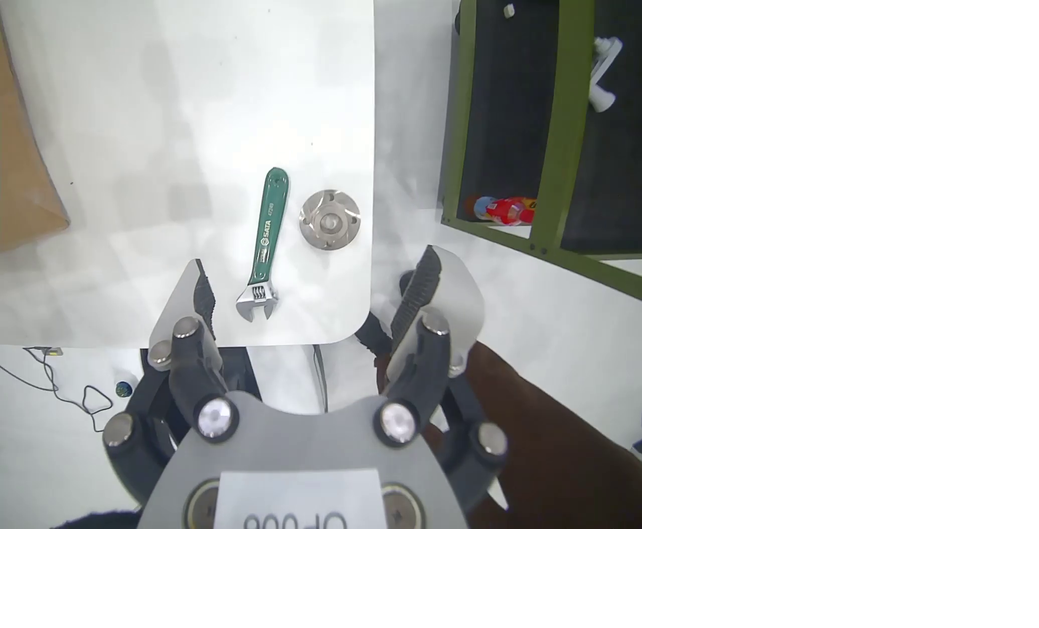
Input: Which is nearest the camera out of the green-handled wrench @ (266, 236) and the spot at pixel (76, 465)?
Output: the green-handled wrench @ (266, 236)
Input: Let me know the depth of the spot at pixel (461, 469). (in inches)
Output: about 2.4 in
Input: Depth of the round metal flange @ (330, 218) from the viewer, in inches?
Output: about 8.5 in
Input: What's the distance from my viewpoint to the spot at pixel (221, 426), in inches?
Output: about 2.1 in
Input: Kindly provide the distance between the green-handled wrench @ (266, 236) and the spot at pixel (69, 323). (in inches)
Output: about 10.5 in
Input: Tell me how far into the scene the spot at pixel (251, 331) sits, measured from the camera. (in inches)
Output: about 10.6 in
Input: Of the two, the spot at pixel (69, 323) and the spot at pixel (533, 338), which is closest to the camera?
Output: the spot at pixel (69, 323)
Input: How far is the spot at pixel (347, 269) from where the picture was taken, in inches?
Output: about 9.6 in
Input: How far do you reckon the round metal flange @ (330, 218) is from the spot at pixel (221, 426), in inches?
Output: about 7.2 in
